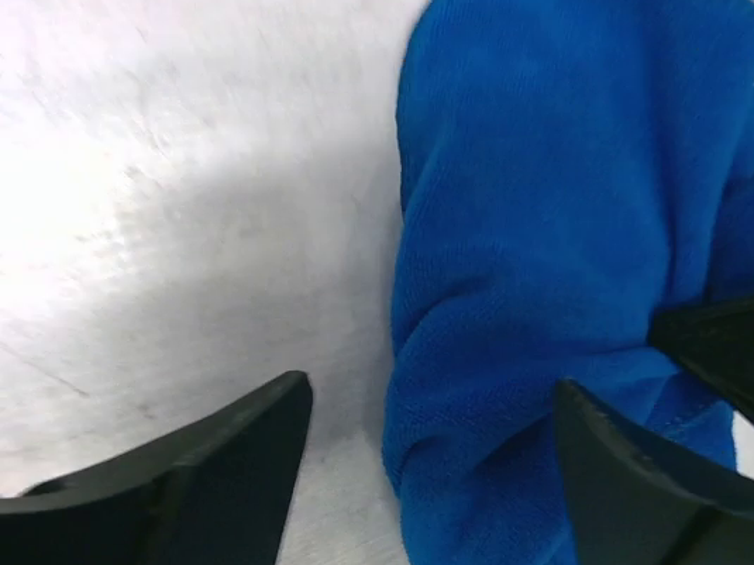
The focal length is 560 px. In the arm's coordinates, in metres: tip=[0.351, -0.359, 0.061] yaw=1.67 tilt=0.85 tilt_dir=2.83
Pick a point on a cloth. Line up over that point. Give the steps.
Cloth: pixel (602, 174)
Going straight down, the gripper lands at: (409, 376)
Offset right in the picture ≈ 0.068 m
Offset up in the picture ≈ 0.063 m
Picture right, in the arm's axes = (cos(yaw), sin(yaw)) = (cos(1.67), sin(1.67)) = (-0.099, 0.995)
Picture up, in the arm's axes = (-sin(yaw), cos(yaw)) = (-0.995, -0.099)
Move = offset right × picture right + offset up × picture up = 0.068 × (-0.099, 0.995) + 0.063 × (-0.995, -0.099) = (-0.069, 0.061) m
New position = tip + move = (0.351, -0.359) + (-0.069, 0.061) = (0.282, -0.298) m
Length of the move = √((-0.069)² + 0.061²) = 0.092 m
Lined up before the move (within 0.02 m)? 0.092 ≥ 0.02, so no
